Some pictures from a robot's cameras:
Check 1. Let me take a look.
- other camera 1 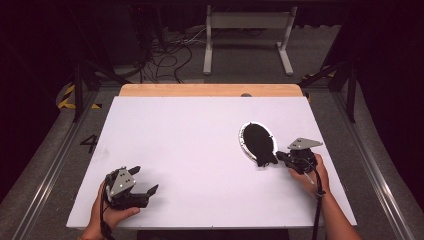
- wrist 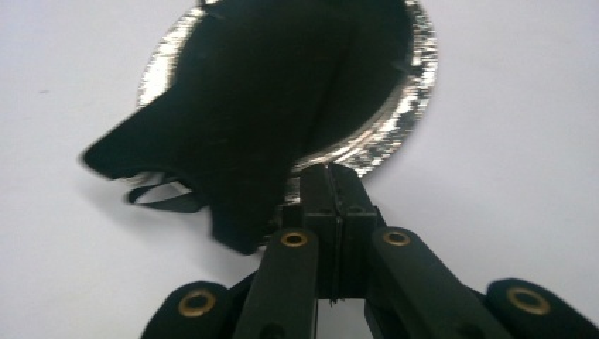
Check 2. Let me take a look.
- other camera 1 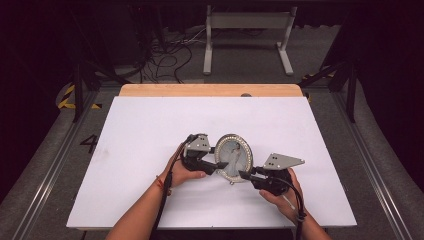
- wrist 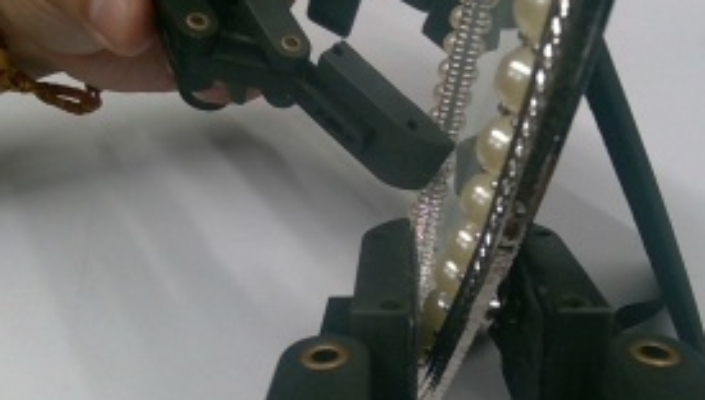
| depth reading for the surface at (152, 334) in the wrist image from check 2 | 0.20 metres. |
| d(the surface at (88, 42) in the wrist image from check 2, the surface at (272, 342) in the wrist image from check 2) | 0.12 metres. |
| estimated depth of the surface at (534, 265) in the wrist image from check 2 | 0.08 metres. |
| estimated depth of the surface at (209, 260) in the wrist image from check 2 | 0.22 metres. |
